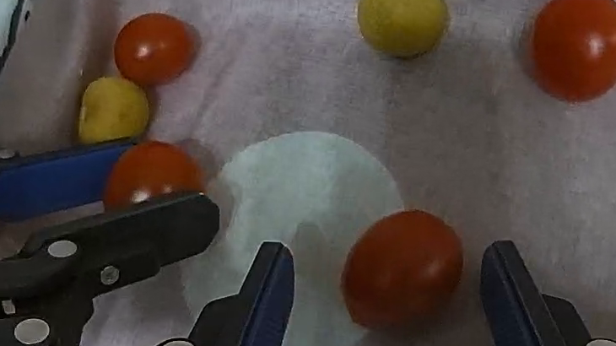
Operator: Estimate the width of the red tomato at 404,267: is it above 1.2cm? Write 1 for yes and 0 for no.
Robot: 1
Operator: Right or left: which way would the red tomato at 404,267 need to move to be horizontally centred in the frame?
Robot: left
